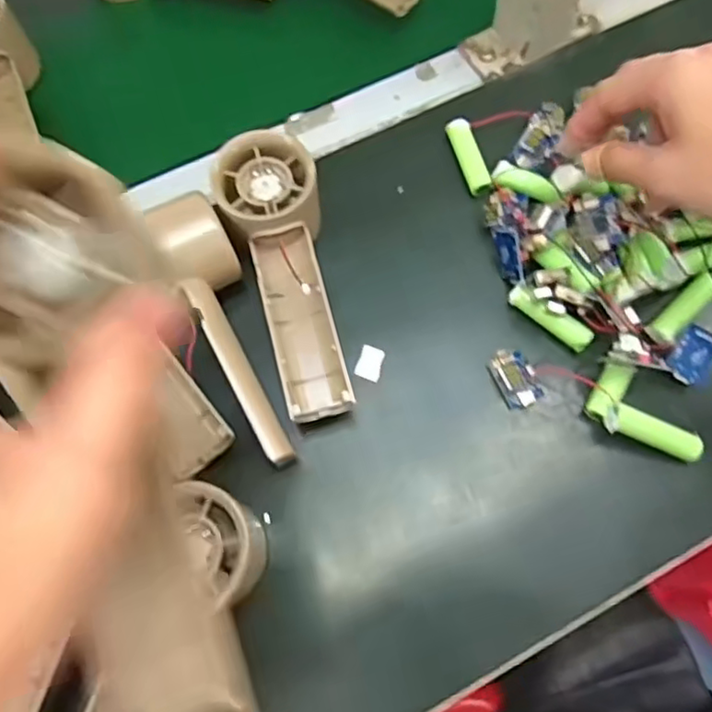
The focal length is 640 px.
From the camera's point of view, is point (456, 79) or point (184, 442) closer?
point (184, 442)

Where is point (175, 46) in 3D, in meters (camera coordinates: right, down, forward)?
(-0.155, -0.266, 0.533)

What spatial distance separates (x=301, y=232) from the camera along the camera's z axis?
0.354m

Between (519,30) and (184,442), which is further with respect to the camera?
(519,30)

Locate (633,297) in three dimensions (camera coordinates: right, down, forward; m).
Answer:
(0.157, -0.034, 0.358)

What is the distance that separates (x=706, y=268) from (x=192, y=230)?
0.913ft

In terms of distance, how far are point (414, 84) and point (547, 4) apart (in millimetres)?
96

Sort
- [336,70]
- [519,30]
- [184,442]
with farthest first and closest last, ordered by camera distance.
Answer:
[336,70] > [519,30] > [184,442]

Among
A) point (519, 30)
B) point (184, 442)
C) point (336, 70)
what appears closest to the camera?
point (184, 442)

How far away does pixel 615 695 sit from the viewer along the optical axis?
0.477 metres

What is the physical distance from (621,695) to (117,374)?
0.475 m

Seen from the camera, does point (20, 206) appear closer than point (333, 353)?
Yes

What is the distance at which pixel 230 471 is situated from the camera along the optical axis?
1.099 feet

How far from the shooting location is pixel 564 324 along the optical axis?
1.159ft

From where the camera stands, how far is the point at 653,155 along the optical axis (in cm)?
27.1

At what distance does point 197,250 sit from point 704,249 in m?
0.283

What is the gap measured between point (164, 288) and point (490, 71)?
33.1cm

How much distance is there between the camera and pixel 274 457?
1.045 ft

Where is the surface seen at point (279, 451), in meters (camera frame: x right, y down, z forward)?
(-0.038, 0.048, 0.323)

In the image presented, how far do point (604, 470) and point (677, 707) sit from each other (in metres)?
0.249

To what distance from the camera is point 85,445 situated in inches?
5.54

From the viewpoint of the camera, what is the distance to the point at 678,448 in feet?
1.076

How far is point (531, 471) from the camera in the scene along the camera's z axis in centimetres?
34.3
